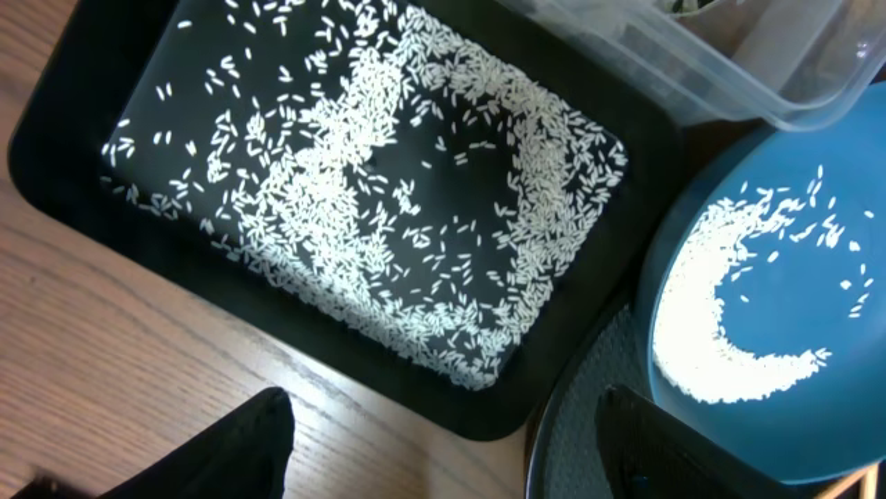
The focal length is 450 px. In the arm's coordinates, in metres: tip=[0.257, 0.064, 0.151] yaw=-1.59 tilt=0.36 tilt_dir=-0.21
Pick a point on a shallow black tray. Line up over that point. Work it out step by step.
Shallow black tray: at (115, 28)
Going straight down, the gripper lands at: (425, 280)
Gap right in the picture ~ -0.148 m
Gap up in the picture ~ 0.124 m
Picture right, in the arm's axes = (cos(yaw), sin(yaw)) = (cos(-1.59), sin(-1.59)) = (-0.019, -1.000)
Picture up, in the arm's axes = (-sin(yaw), cos(yaw)) = (1.000, -0.019)
Move = gap right * picture right + gap up * picture up = -0.148 * (-0.019, -1.000) + 0.124 * (1.000, -0.019) = (0.127, 0.146) m
New position = tip + move = (0.257, 0.064) + (0.127, 0.146) = (0.384, 0.210) m
Length of the move = sqrt(0.127**2 + 0.146**2) = 0.194 m
Lined up before moving (within 0.02 m)? 0.194 >= 0.02, so no
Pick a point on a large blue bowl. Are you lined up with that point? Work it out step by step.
Large blue bowl: at (807, 434)
Going straight down, the gripper lands at: (425, 280)
Gap right in the picture ~ 0.231 m
Gap up in the picture ~ -0.092 m
Picture right, in the arm's axes = (cos(yaw), sin(yaw)) = (cos(-1.59), sin(-1.59)) = (-0.019, -1.000)
Picture up, in the arm's axes = (-sin(yaw), cos(yaw)) = (1.000, -0.019)
Move = gap right * picture right + gap up * picture up = 0.231 * (-0.019, -1.000) + (-0.092) * (1.000, -0.019) = (-0.096, -0.229) m
New position = tip + move = (0.257, 0.064) + (-0.096, -0.229) = (0.161, -0.165) m
Length of the move = sqrt((-0.096)**2 + (-0.229)**2) = 0.248 m
Lined up (within 0.02 m)? 0.248 >= 0.02, so no
